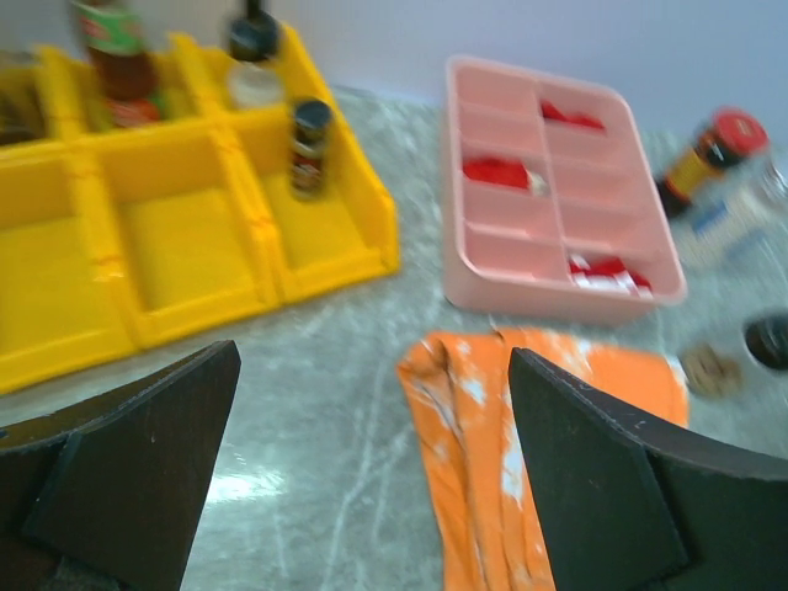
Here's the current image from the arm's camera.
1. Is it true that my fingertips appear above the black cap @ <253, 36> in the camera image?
no
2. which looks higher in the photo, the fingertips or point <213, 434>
the fingertips
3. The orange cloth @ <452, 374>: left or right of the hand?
right
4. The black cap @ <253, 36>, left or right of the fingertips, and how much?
left by 13.5 centimetres
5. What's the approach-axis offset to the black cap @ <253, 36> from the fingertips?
40.8 centimetres
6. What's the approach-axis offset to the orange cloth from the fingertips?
13.2 centimetres
